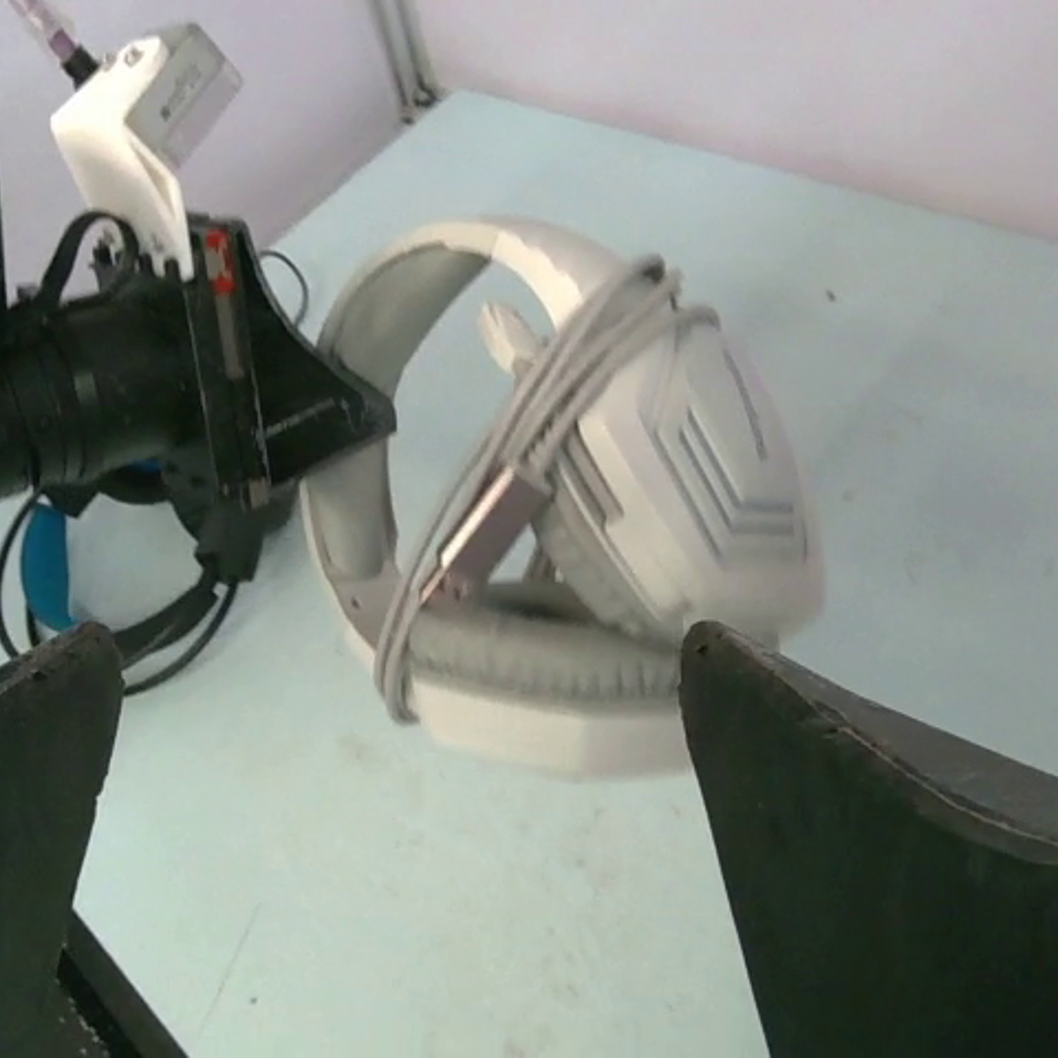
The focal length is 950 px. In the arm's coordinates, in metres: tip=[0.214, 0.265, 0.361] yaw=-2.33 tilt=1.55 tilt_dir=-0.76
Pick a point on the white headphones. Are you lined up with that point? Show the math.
White headphones: at (635, 457)
Where the gripper would land if it went straight down: (621, 1048)
Gap right in the picture ≈ 0.046 m
Gap up in the picture ≈ 0.094 m
Picture right, in the arm's axes = (cos(yaw), sin(yaw)) = (cos(-2.33), sin(-2.33)) = (-0.688, -0.725)
Picture up, in the arm's axes = (-sin(yaw), cos(yaw)) = (0.725, -0.688)
Move = gap right × picture right + gap up × picture up = 0.046 × (-0.688, -0.725) + 0.094 × (0.725, -0.688) = (0.037, -0.098) m
Goal = tip + move = (0.214, 0.265) + (0.037, -0.098) = (0.251, 0.167) m
Distance to move = √(0.037² + (-0.098)²) = 0.105 m
Lined up (within 0.02 m)? 0.105 ≥ 0.02, so no
